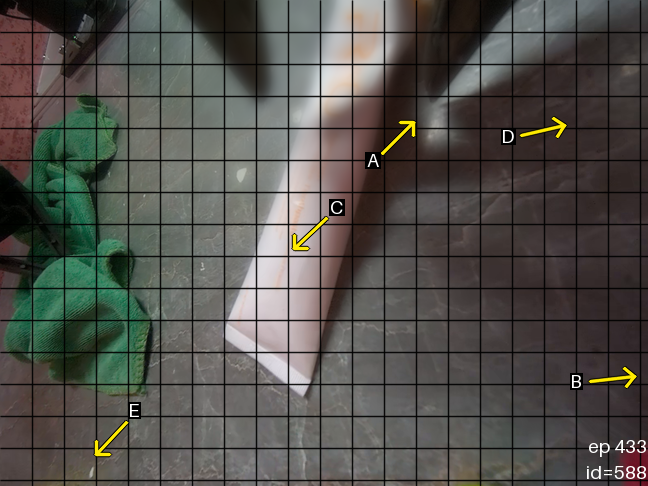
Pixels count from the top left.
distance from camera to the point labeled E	9 inches.
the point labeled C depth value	5 inches.
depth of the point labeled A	4 inches.
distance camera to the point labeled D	3 inches.
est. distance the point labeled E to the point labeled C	9 inches.
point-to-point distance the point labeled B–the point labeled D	3 inches.
